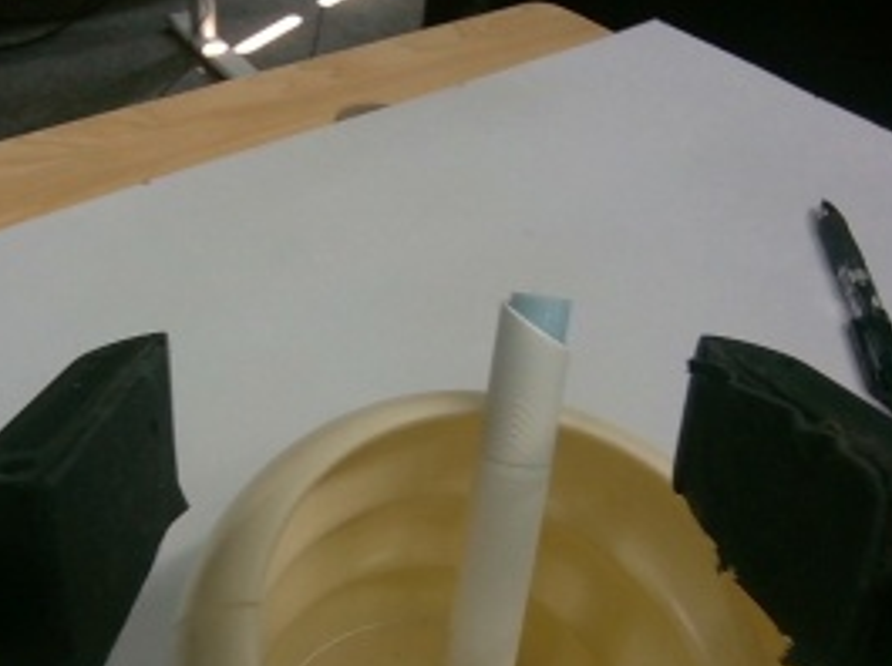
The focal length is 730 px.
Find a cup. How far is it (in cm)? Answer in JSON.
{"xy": [321, 509], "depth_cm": 13.0}
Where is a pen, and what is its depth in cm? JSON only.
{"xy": [873, 314], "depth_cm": 30.5}
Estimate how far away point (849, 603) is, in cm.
6.9
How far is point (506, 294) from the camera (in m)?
0.30
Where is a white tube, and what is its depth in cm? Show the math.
Position in the image: (513, 509)
Opposite edges: (473, 524), (539, 534)
Apparent span = √((539 - 473)² + (534 - 524)²) = 67 px
Physical span ≈ 1.1 cm
Distance = focal length · physical span / apparent span = 730 · 1.1 / 67 = 12.0 cm
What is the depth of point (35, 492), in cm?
6.6
